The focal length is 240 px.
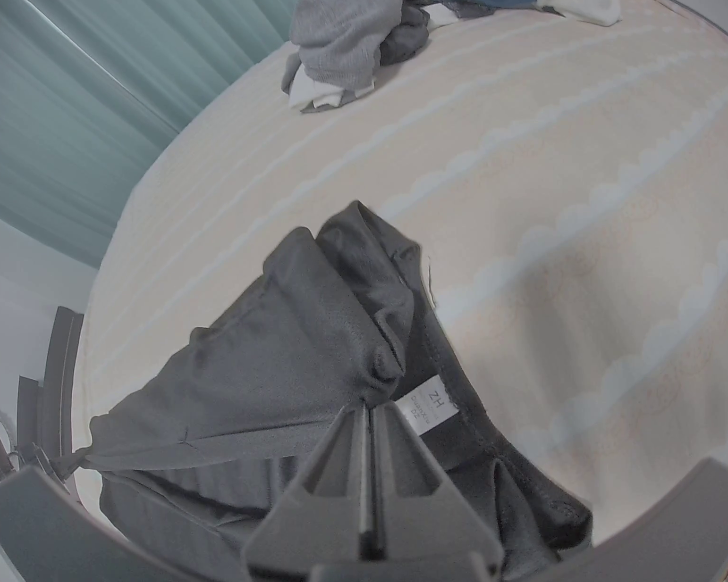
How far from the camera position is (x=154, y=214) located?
442 mm

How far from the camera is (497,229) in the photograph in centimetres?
12.2

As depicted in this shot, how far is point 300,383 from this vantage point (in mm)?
134

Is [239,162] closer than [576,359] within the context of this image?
No

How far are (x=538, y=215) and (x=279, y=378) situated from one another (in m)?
0.178

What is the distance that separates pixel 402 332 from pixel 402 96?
0.753ft

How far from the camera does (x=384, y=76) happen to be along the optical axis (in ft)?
0.754

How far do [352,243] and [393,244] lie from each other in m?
0.024

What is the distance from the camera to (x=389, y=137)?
0.184 metres

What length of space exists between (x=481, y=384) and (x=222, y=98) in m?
1.161

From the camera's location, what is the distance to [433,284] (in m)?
0.129

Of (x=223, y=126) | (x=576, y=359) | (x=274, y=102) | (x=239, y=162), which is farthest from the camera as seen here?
(x=223, y=126)

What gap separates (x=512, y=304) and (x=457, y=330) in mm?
30

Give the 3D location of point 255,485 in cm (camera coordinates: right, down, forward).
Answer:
(-7.1, 12.9, 12.9)

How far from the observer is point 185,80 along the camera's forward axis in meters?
0.829

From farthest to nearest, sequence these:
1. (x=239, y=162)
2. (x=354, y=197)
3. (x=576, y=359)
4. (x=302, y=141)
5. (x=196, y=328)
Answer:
(x=239, y=162)
(x=302, y=141)
(x=196, y=328)
(x=354, y=197)
(x=576, y=359)

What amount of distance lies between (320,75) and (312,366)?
0.942ft

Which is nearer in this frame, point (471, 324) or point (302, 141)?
point (471, 324)

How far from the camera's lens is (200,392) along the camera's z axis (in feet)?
0.543

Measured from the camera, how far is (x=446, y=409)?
101mm

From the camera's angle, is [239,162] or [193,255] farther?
[239,162]

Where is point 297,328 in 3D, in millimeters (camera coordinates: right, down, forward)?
(-40, 23, 144)

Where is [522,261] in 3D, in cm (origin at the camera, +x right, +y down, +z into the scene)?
(8.1, -1.4, 11.2)
